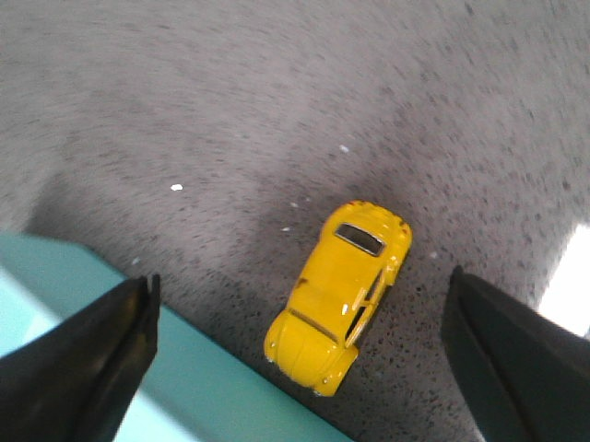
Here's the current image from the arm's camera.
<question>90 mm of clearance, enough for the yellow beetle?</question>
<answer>yep</answer>
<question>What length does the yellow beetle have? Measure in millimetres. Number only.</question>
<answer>104</answer>
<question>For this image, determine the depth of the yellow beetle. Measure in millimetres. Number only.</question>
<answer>224</answer>
